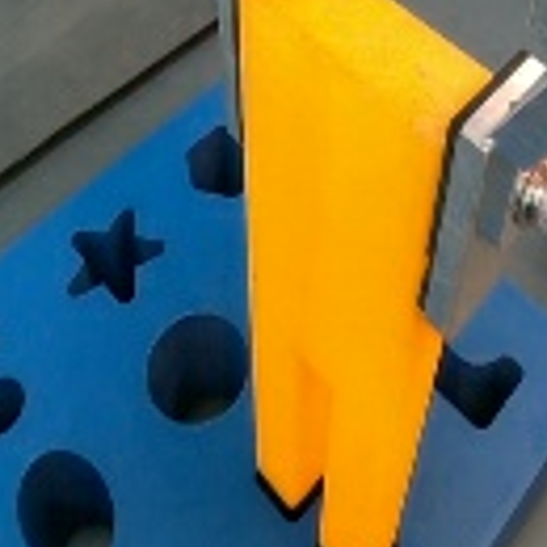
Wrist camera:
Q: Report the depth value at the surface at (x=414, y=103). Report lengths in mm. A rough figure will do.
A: 114
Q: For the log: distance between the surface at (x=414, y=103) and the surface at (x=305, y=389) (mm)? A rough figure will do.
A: 95
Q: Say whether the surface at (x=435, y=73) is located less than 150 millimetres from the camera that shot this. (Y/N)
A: Y
